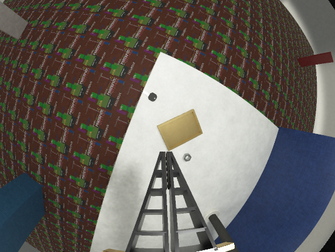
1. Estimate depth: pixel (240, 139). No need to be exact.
51 cm.
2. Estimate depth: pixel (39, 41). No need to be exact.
72 cm.
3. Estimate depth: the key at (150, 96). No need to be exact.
40 cm.
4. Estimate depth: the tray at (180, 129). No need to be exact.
44 cm.
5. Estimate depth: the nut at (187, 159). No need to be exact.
45 cm.
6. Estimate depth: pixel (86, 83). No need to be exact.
96 cm.
